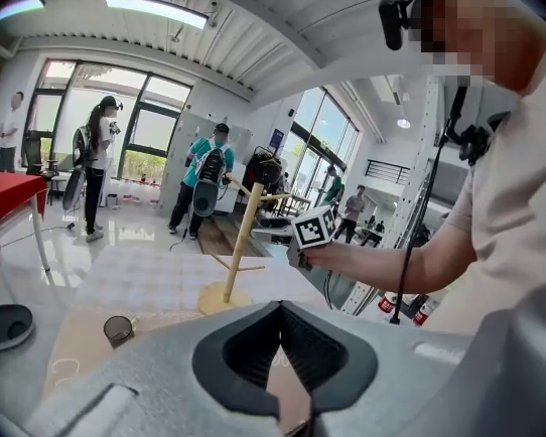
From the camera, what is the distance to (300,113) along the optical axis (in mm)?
3695

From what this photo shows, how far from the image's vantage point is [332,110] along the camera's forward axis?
13.562 ft

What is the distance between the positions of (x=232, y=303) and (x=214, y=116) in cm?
306.1

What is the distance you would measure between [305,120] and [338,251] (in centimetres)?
460.5

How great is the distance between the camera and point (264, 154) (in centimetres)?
319.7

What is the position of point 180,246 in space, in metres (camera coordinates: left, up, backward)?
(1.223, -0.353, -1.843)

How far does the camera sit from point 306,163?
4359 millimetres

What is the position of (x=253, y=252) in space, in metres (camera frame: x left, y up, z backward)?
(0.275, -0.466, -2.067)

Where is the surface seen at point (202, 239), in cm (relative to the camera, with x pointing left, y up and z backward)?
(100.8, -28.8, -208.4)

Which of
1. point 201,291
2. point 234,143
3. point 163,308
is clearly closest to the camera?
point 163,308

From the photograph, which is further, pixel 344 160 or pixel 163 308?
pixel 344 160

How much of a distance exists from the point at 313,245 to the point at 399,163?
5766mm

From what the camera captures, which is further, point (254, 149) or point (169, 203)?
point (254, 149)

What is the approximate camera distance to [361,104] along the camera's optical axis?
3633 mm

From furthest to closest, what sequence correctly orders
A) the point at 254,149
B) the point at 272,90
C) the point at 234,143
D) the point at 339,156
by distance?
the point at 339,156
the point at 254,149
the point at 234,143
the point at 272,90

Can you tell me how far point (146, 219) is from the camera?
2139 millimetres

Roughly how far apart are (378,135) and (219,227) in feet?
19.626

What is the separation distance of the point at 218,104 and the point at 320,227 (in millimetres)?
3408

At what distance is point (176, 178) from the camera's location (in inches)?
94.63

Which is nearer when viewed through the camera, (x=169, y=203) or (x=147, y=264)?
(x=147, y=264)

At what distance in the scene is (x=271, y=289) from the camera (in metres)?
0.509

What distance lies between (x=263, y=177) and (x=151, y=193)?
218.2 cm

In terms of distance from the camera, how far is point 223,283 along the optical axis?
455 mm
